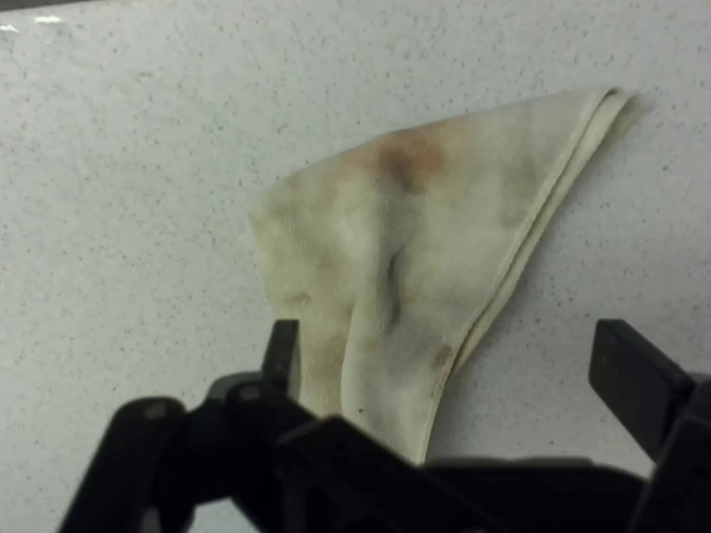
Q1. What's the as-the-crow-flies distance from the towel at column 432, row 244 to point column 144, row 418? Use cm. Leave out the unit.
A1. 22.2

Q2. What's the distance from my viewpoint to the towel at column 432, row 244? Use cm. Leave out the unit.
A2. 30.5

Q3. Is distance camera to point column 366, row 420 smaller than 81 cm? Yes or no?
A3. yes

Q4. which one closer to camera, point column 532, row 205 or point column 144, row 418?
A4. point column 144, row 418

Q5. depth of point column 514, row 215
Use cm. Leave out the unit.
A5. 29.8

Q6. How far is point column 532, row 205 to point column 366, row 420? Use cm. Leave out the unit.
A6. 16.3

